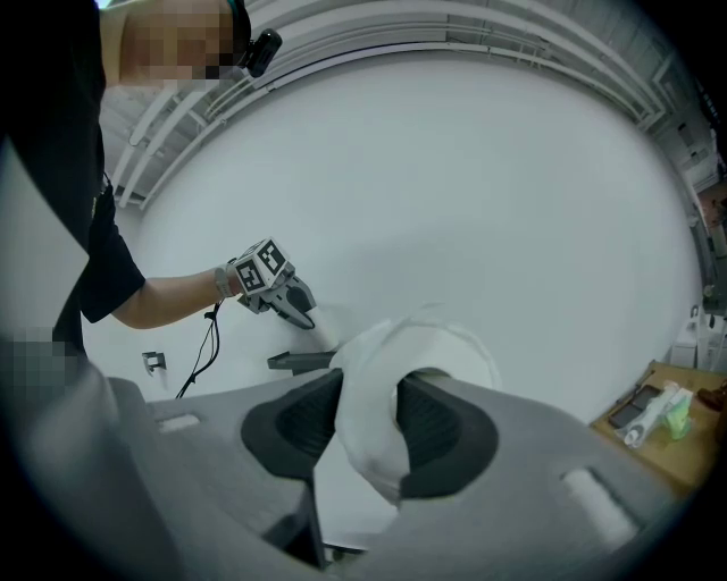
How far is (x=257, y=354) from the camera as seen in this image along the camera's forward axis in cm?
45.8

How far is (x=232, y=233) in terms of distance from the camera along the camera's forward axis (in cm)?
54.0

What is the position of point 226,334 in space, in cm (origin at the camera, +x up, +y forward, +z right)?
(-16.7, 49.1, -47.9)

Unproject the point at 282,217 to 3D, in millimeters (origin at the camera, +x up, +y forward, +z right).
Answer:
(222, 498, -264)

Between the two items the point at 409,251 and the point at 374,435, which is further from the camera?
the point at 409,251

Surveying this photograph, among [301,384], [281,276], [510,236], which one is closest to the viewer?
[301,384]

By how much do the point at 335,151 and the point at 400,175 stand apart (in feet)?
0.83

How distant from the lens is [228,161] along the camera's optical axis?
25.00 inches

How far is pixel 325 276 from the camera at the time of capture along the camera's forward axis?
0.45 metres

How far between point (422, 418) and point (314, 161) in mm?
698

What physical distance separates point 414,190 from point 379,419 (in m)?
0.51

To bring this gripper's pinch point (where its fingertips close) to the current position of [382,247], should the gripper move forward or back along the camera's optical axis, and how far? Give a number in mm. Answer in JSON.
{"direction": "forward", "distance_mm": 323}

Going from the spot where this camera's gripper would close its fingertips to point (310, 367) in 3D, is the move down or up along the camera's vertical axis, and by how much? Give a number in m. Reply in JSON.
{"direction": "down", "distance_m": 0.116}

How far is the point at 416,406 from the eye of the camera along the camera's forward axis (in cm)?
8.2

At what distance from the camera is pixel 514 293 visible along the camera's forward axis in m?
0.35

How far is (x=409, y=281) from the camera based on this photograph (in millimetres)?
408

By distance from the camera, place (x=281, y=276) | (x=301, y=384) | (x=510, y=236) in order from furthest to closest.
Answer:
(x=510, y=236), (x=281, y=276), (x=301, y=384)

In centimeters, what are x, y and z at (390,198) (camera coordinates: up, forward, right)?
(24.6, 44.5, 7.1)

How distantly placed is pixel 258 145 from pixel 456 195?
0.88 metres

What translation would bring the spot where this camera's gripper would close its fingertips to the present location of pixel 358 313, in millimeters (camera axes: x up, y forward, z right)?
(-15, 312, -8)

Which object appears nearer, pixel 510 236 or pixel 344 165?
pixel 510 236

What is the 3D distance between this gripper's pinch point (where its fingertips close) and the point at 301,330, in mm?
378

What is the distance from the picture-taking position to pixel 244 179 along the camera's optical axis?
573 mm

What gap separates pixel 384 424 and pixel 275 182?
2.382 ft

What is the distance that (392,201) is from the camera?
1.451ft

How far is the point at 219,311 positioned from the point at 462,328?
0.77 meters

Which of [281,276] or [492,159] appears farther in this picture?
[492,159]
